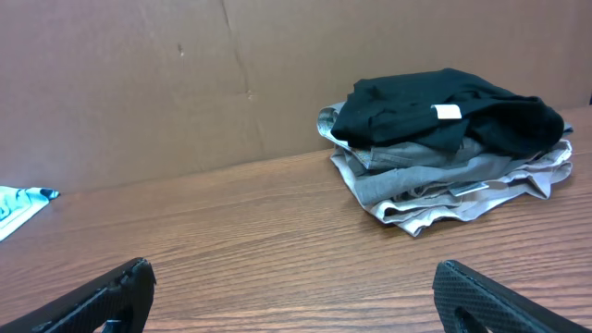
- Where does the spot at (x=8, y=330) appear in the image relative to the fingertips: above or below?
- Below
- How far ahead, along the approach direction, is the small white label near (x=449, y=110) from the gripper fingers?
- 281 millimeters
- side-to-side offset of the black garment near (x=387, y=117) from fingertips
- 113 millimeters right
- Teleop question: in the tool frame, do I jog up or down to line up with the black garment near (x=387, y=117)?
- Down
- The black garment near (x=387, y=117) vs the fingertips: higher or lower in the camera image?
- Higher
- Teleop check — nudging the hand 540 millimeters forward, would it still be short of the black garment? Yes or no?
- No
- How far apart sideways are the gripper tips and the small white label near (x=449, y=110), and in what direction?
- 184 millimeters right
